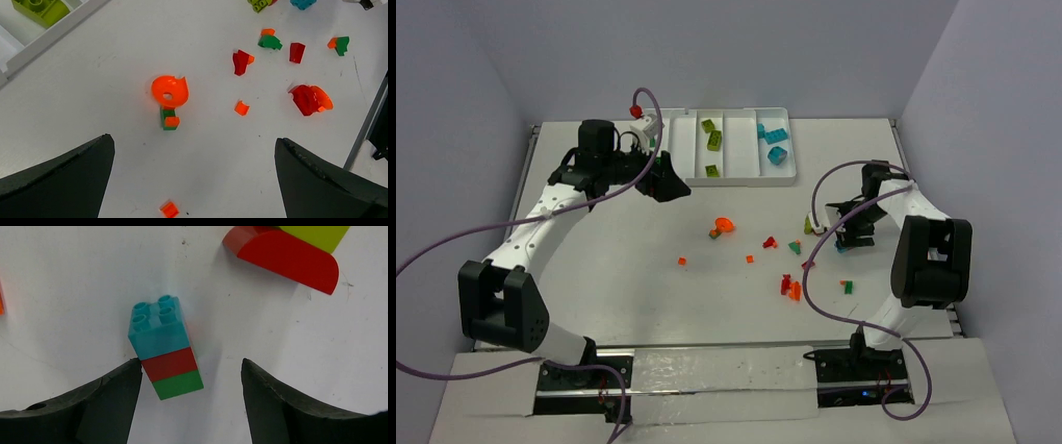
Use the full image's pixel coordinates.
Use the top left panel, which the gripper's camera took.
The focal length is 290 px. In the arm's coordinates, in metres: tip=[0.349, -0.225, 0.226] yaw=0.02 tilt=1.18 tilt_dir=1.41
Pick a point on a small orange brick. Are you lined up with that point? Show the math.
Small orange brick: pixel (168, 210)
Spot straight below the gripper: (127, 164)
Gap right in the picture: about 0.052 m
Gap up in the picture: about -0.052 m
Picture right, in the arm's axes = (cos(yaw), sin(yaw)) = (cos(0.02), sin(0.02)) = (1.000, 0.020)
Picture up, in the arm's axes = (-sin(yaw), cos(yaw)) = (-0.020, 1.000)
Move = gap right * picture right + gap up * picture up = 0.052 * (1.000, 0.020) + (-0.052) * (-0.020, 1.000) = (0.053, -0.051) m
Target = tip + move = (0.349, -0.225) + (0.053, -0.051) = (0.402, -0.276) m
Length of the move = sqrt(0.053^2 + (-0.051)^2) = 0.074 m
Lined up (within 0.02 m)? 0.074 >= 0.02, so no
